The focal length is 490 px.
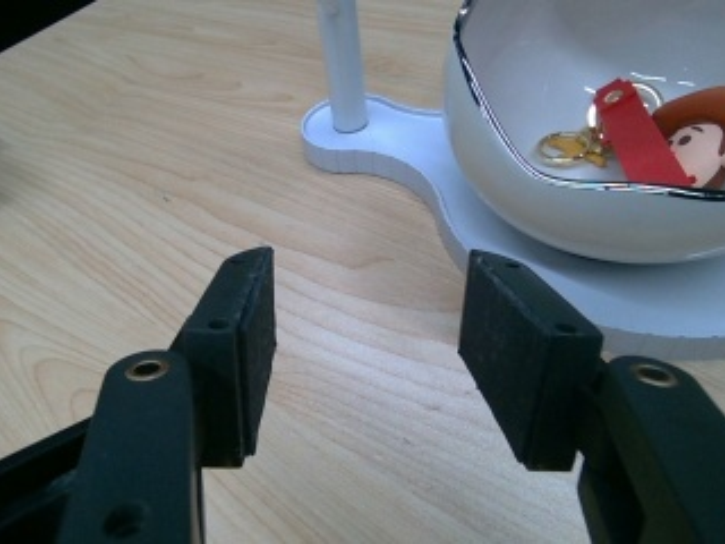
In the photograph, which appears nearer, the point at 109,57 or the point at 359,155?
the point at 359,155

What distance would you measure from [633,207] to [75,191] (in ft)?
0.97

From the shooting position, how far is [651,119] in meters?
0.20

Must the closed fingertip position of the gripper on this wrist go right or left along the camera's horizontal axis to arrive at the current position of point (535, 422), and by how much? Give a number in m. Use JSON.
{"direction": "right", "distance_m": 0.027}

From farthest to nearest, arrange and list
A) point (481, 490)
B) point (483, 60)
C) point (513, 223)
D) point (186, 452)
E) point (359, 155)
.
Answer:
point (359, 155) > point (483, 60) > point (513, 223) > point (481, 490) > point (186, 452)

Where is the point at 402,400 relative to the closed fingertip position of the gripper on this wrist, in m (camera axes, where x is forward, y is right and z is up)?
(0.074, 0.014, -0.044)

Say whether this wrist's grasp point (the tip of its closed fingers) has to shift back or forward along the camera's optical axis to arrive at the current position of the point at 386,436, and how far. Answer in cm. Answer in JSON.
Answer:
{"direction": "forward", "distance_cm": 6.6}

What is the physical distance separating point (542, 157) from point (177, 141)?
22.3 centimetres

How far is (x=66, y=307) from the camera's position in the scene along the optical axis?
0.758ft

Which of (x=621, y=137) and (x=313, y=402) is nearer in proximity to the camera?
(x=313, y=402)

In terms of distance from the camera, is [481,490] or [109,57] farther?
[109,57]

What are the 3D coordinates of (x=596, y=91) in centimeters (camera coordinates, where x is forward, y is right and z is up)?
(23.5, 10.8, 8.4)

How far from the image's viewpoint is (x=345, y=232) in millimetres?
245

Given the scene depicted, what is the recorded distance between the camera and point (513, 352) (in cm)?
8.5

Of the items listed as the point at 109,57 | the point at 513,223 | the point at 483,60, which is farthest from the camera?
the point at 109,57

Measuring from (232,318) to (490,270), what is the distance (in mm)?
50

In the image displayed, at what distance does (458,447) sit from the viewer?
17.2 cm

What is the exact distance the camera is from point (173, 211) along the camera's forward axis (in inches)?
10.55

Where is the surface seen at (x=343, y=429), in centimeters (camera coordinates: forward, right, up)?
(17.9, -0.7, -5.8)

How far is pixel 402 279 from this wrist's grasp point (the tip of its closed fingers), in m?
0.11

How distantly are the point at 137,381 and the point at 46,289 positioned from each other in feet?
0.72

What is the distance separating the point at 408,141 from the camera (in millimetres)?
263

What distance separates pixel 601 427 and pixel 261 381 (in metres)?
0.05

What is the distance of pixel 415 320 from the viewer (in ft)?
0.68

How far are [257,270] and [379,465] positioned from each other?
10.5 centimetres

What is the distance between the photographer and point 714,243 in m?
0.15

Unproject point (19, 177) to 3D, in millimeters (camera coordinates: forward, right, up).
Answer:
(308, -230, 63)
